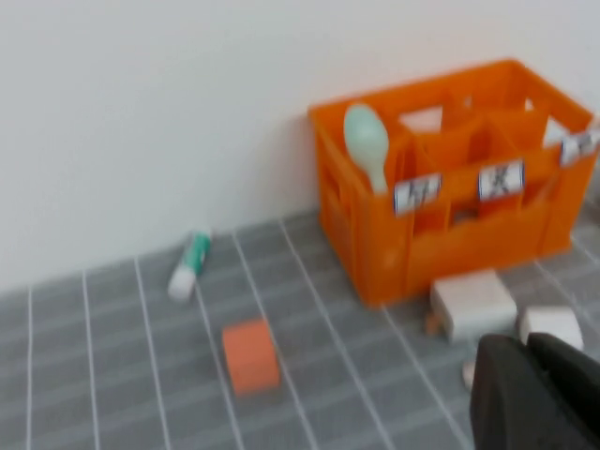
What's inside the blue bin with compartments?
The bin is orange, not blue; it holds a pale green spoon-like object and some whitish items.
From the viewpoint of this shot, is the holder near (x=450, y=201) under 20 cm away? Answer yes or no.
No.
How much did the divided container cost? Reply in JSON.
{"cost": null, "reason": "The price can't be told from the photo"}
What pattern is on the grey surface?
A grid of pale lines
